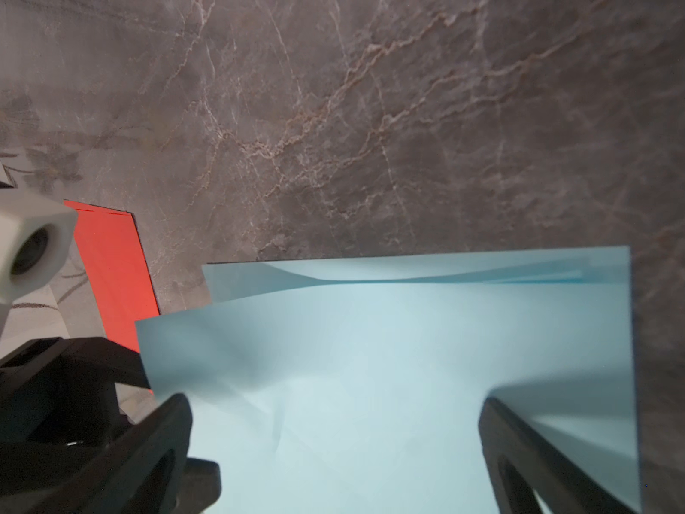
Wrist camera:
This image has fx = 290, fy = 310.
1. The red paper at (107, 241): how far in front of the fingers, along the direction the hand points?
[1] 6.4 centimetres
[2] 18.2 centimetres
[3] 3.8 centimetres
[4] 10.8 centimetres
[2]
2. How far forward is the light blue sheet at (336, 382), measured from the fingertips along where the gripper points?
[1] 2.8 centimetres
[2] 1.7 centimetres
[1]
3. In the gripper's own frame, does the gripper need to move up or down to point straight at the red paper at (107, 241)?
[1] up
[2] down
[2]
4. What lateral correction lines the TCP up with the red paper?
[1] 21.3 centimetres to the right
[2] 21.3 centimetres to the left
[2]
